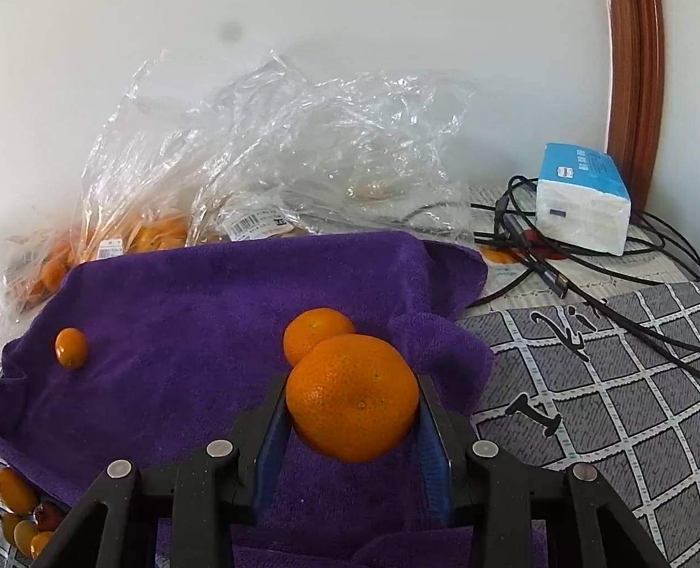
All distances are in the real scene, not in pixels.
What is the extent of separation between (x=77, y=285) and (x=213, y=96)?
23.6cm

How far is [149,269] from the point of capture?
260 mm

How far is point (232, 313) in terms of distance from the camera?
23.7 cm

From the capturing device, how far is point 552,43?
0.909ft

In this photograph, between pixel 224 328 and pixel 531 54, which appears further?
pixel 531 54

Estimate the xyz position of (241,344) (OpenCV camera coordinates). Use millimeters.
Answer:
(-70, 39, 212)

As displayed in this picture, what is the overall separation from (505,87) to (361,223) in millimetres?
247

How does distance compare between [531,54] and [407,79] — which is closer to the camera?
[407,79]

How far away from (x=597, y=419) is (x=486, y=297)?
4.39 inches

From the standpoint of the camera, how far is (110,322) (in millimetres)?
246

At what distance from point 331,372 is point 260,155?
0.863 ft

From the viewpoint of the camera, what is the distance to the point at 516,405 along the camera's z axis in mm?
153

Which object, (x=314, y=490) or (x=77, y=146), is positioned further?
(x=77, y=146)

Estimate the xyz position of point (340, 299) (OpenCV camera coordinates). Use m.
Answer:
(-0.006, 0.010, 0.229)

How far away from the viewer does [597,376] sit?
0.156 meters

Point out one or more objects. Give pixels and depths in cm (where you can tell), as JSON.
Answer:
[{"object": "blue-and-white box", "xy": [583, 207], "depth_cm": 23.4}, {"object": "orange", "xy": [315, 336]}, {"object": "large mandarin", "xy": [353, 396], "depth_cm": 9.3}, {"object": "kumquat", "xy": [70, 346], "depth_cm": 19.7}]

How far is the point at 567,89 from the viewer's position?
12.19 inches

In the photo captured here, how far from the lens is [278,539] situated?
11.7cm
